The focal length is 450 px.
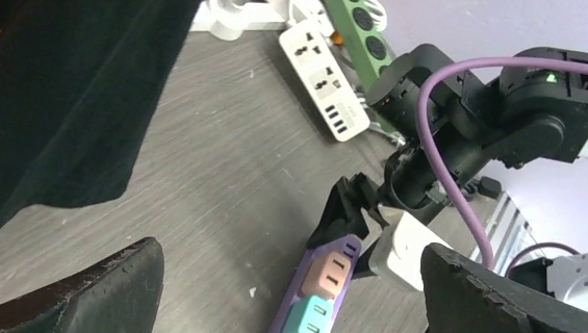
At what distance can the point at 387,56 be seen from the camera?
2.038 ft

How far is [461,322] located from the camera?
0.349 feet

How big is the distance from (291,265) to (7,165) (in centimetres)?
36.3

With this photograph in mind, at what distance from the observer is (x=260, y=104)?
0.557m

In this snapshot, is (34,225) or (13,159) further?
(34,225)

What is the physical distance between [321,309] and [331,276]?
0.112ft

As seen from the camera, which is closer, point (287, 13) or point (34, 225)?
point (34, 225)

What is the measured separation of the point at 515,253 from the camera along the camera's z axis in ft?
2.503

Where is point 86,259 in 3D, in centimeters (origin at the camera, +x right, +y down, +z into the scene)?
(-17.1, 7.7, 36.7)

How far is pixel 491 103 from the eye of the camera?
1.155 ft

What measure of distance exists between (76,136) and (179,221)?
26.3 centimetres

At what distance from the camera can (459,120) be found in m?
0.353

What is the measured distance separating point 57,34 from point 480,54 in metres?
0.730

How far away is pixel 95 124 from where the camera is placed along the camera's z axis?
180 millimetres

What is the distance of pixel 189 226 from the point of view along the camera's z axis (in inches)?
17.06

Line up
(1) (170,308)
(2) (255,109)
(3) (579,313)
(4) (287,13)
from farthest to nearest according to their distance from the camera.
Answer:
(4) (287,13)
(2) (255,109)
(1) (170,308)
(3) (579,313)

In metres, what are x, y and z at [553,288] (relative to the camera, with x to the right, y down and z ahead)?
(0.293, 0.138, 0.495)

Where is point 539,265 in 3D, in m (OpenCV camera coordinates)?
(0.296, 0.120, 0.530)

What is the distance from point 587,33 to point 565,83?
41.7 cm

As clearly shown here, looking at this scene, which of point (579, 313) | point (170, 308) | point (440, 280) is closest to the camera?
point (579, 313)

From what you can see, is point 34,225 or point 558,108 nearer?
point 558,108

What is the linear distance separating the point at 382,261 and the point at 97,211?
246mm

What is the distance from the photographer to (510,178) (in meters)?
0.819
